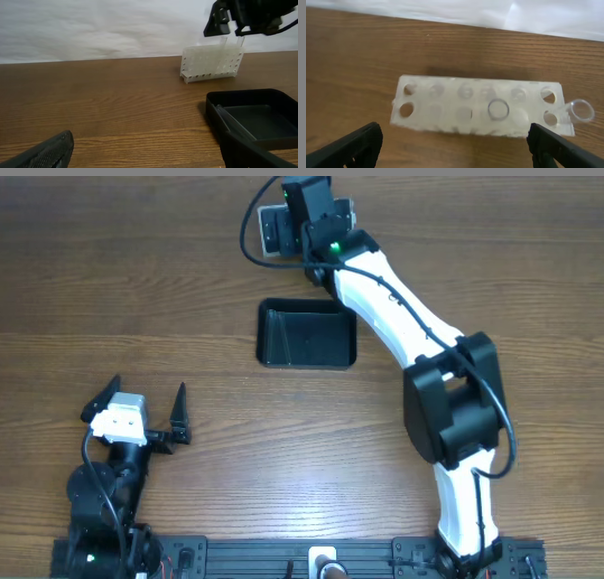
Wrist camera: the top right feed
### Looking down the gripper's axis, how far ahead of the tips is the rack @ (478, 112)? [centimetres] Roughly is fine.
6 centimetres.

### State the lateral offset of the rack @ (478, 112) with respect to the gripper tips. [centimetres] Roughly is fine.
2 centimetres right.

